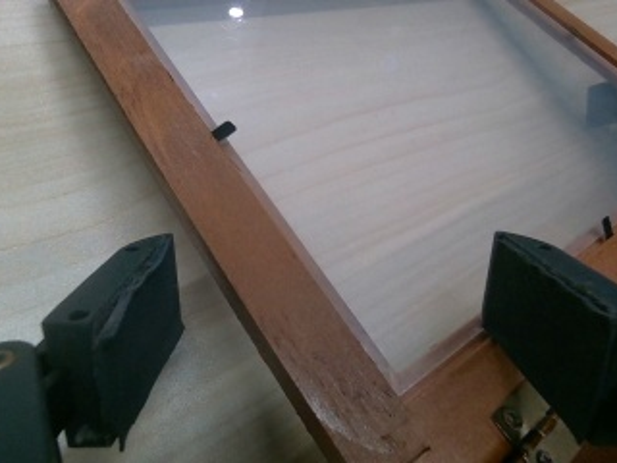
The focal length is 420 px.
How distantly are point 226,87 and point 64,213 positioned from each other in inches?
3.03

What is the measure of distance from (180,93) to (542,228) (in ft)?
0.568

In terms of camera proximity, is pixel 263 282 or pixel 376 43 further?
pixel 376 43

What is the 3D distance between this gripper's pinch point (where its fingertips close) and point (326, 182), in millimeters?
53

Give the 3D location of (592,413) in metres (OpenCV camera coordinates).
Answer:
(0.043, 0.028, 0.065)

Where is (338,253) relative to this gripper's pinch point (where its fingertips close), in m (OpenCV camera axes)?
(0.005, 0.000, 0.034)

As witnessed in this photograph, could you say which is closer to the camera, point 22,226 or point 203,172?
point 203,172

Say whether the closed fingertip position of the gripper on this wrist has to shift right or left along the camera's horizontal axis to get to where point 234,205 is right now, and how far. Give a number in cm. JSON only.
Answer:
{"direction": "left", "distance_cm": 2.0}

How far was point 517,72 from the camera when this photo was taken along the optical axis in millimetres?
253

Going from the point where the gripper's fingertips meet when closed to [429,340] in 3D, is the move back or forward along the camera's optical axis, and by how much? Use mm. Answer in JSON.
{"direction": "forward", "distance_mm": 33}

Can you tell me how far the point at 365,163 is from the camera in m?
0.172

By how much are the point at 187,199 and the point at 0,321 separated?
0.203 feet

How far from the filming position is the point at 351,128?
0.583ft

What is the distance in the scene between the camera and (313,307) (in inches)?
3.09

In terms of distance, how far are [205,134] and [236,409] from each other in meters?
0.073

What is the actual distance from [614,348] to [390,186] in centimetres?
11.5

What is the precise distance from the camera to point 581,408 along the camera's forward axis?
67mm

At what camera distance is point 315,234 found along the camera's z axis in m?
0.148

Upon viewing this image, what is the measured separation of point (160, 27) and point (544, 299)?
160 mm

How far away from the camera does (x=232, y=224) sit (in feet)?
0.275

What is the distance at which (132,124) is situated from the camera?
3.62 inches

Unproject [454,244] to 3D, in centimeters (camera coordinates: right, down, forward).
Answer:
(5.8, 0.5, 17.1)

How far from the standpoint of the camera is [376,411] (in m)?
0.072

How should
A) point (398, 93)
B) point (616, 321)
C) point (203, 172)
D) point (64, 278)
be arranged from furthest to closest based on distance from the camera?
1. point (398, 93)
2. point (64, 278)
3. point (203, 172)
4. point (616, 321)

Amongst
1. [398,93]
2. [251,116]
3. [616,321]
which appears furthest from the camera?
[398,93]

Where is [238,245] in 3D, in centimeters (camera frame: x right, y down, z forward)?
(-1.4, 0.3, 8.2)

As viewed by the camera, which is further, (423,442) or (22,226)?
(22,226)
